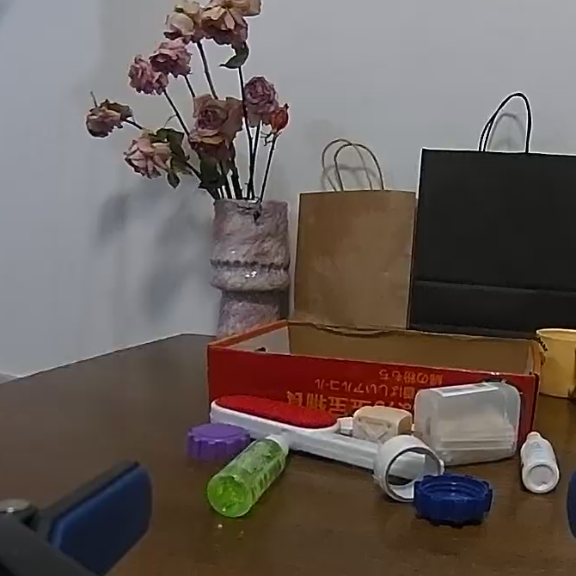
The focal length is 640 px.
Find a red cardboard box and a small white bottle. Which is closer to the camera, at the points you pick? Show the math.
Red cardboard box: at (333, 370), depth ≈ 60.6 cm
Small white bottle: at (539, 458), depth ≈ 47.4 cm
Depths: 47.4 < 60.6
Answer: small white bottle
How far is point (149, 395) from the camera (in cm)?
70.4
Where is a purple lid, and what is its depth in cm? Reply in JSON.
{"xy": [210, 443], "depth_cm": 51.7}
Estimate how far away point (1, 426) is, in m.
0.546
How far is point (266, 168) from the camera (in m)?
1.115
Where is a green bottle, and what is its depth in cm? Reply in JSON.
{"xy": [257, 467], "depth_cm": 43.8}
